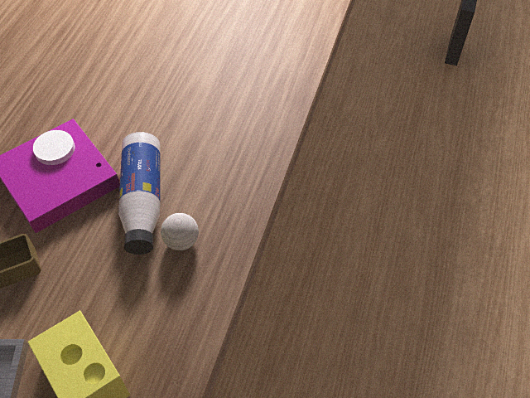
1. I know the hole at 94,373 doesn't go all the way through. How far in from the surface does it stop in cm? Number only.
0.6
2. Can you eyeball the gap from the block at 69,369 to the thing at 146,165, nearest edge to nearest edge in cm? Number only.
8.7
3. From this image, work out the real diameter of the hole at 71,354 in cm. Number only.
1.9
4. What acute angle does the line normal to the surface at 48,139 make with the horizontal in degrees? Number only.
90
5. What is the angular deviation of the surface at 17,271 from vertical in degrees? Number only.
1
